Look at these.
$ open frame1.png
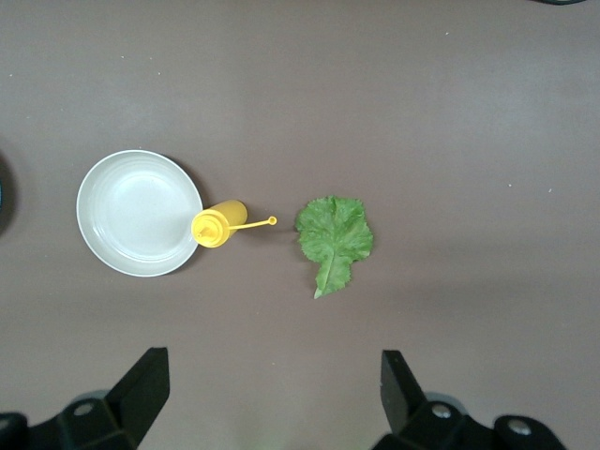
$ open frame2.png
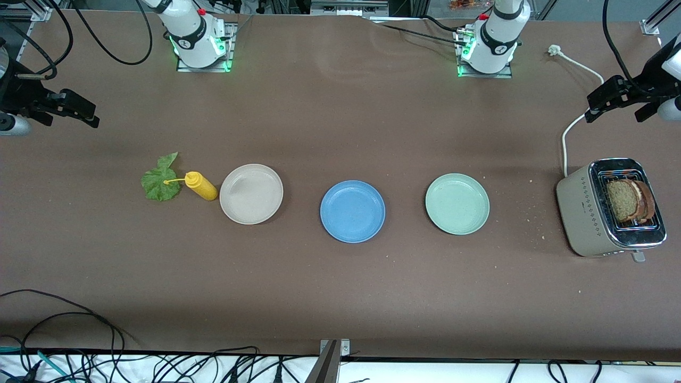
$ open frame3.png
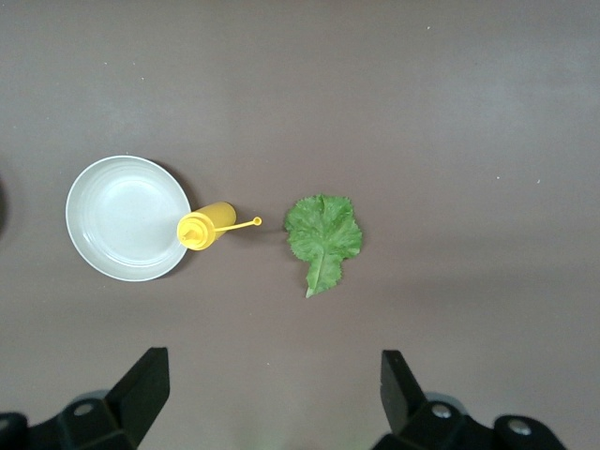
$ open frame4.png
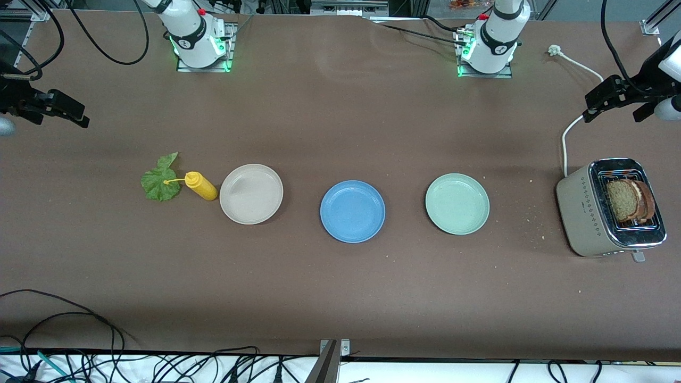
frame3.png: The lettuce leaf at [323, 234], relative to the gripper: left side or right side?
right
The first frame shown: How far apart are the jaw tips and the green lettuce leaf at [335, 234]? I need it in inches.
16.3
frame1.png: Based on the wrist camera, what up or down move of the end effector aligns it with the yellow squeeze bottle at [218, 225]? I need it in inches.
up 1.2
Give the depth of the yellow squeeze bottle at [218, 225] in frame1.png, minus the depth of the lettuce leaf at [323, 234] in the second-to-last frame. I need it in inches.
-5.5
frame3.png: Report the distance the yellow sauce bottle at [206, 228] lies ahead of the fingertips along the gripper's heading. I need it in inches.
10.7
